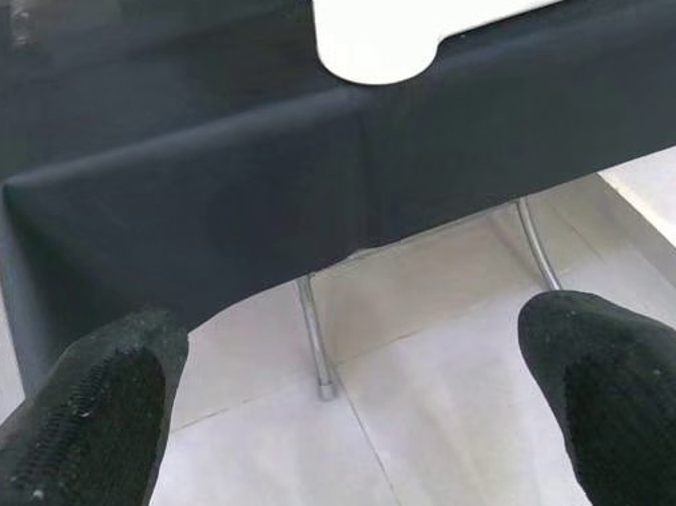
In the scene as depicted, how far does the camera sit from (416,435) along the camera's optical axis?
0.868m

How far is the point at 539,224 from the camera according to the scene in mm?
1104

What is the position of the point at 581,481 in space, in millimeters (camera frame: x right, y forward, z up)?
(37, 82, -35)

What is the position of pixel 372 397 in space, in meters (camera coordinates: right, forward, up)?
(0.056, 0.911, -0.244)

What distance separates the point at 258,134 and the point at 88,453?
0.206m

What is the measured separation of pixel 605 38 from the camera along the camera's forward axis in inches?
11.09

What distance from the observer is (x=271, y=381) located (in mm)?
939

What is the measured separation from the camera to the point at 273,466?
84.8cm

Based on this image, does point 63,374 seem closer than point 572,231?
Yes

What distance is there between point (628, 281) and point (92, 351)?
1.093 metres

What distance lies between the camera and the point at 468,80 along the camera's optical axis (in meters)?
0.270

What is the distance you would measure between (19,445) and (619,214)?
1.146 m

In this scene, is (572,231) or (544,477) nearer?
(544,477)

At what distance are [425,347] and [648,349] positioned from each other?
0.908 metres

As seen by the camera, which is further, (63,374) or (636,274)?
(636,274)

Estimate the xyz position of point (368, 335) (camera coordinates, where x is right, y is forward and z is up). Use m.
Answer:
(0.053, 0.983, -0.151)

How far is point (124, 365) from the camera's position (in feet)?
0.246

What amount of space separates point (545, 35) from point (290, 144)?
5.41 inches

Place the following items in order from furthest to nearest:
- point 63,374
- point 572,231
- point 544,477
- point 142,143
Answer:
point 572,231 → point 544,477 → point 142,143 → point 63,374

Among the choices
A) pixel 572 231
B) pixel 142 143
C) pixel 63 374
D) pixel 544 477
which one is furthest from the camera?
pixel 572 231

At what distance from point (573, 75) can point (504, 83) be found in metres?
0.042

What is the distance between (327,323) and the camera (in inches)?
39.56

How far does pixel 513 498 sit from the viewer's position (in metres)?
0.805
